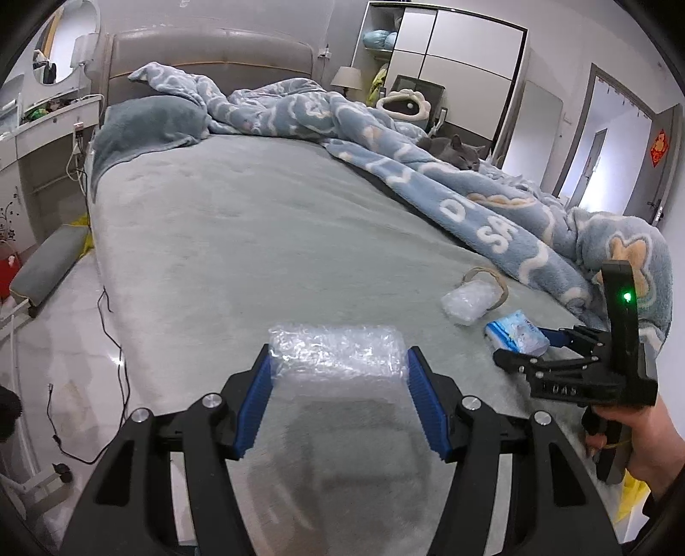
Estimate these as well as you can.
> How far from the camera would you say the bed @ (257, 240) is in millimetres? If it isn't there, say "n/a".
Estimated at 282 millimetres.
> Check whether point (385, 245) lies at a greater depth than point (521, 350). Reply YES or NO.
YES
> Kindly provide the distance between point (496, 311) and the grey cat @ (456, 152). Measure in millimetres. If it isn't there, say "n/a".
Roughly 519 millimetres.
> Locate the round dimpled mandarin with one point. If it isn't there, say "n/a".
n/a
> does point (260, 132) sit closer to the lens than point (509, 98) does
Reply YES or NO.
YES
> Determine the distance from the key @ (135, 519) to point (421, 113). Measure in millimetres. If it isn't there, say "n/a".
n/a
